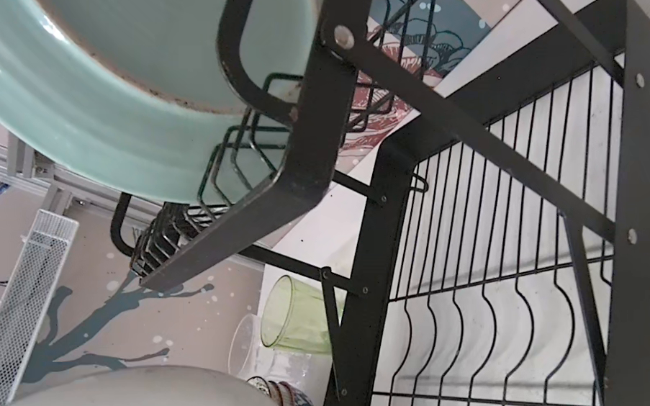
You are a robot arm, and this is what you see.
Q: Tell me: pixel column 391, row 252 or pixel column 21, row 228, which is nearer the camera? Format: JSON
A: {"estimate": "pixel column 391, row 252"}
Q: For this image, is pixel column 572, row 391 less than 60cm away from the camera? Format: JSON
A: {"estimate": true}
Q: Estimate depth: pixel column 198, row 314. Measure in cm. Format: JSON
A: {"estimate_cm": 94.7}
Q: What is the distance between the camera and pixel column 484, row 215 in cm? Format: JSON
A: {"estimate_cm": 41.6}
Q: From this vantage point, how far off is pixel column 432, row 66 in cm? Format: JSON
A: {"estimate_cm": 64.7}
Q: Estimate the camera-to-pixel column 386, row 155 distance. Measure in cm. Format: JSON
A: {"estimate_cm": 53.1}
